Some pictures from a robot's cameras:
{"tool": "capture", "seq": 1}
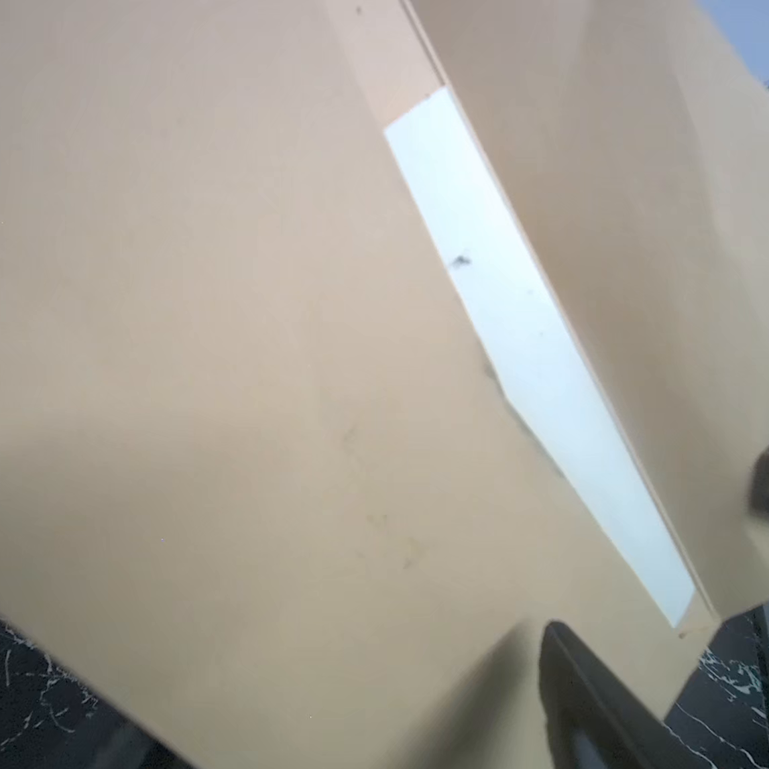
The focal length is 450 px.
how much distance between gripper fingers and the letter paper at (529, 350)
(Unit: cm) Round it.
About 7 cm
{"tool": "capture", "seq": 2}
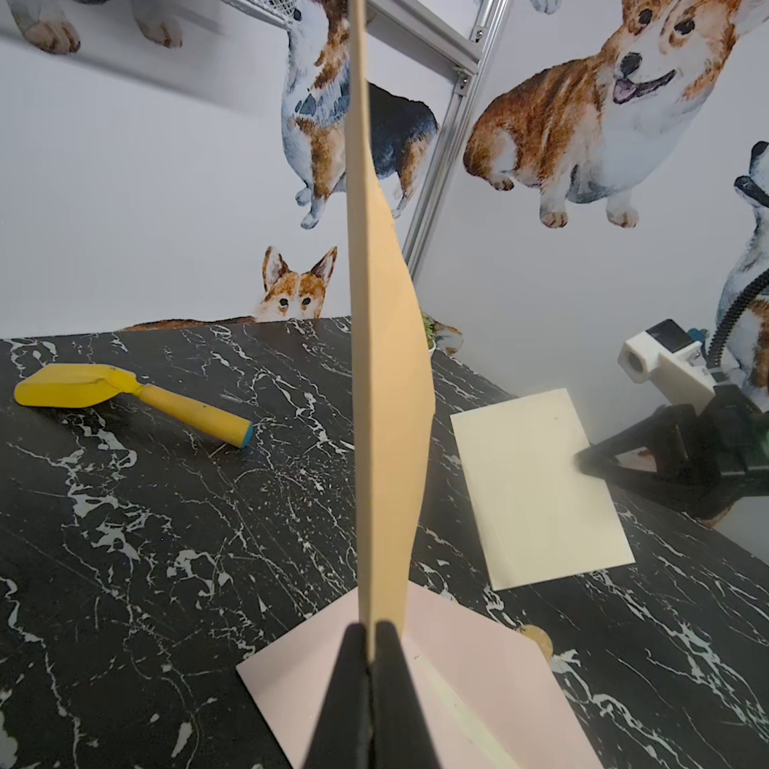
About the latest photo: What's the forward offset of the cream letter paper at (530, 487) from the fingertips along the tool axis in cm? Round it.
About 22 cm
